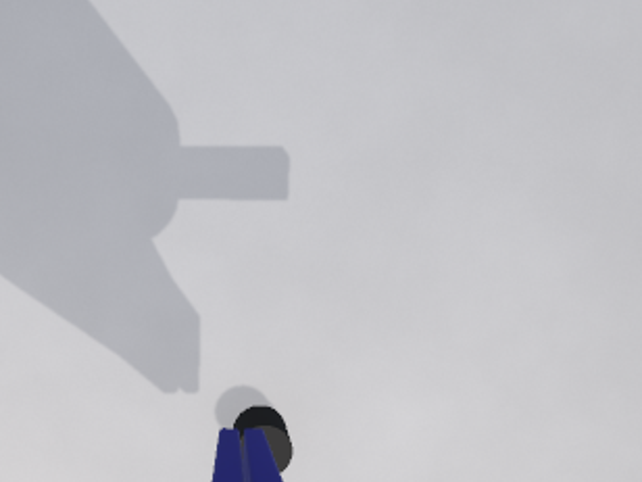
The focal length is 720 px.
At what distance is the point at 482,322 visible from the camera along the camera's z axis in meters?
0.216

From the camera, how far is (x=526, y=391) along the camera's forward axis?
0.223 meters

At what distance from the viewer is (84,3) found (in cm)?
18.2

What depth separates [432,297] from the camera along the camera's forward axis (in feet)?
0.697

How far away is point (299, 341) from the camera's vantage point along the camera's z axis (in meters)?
0.208

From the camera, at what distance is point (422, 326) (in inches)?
8.41

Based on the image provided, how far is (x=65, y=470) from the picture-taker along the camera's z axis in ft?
0.662

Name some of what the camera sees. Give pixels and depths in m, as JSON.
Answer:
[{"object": "cap", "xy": [272, 428], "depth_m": 0.195}]
